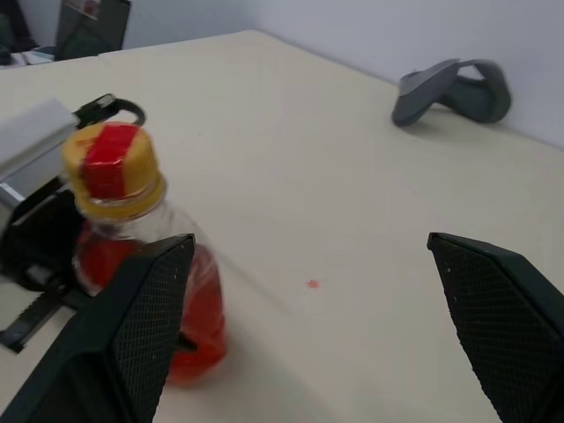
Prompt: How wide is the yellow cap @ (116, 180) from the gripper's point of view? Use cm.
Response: Around 2.7 centimetres, I'd say.

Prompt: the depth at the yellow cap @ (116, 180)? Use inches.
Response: It's about 4.2 inches away.

